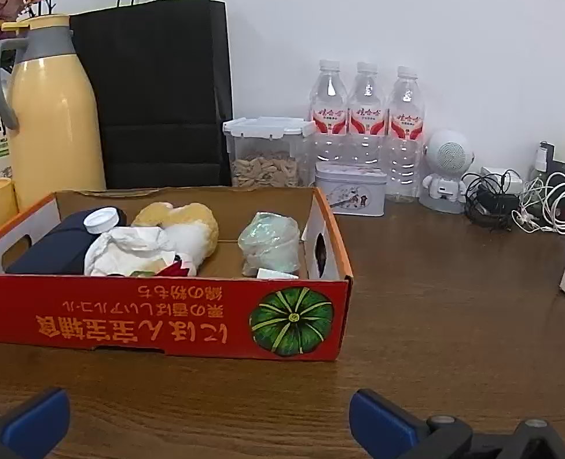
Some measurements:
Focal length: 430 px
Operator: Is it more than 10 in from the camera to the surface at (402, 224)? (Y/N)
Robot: Y
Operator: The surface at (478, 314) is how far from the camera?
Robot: About 38.6 cm
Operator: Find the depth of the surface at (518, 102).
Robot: About 66.9 cm
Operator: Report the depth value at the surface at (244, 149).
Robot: About 61.8 cm
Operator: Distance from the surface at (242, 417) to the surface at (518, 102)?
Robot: About 71.0 cm
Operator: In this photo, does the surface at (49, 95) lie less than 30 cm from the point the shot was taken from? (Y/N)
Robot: N
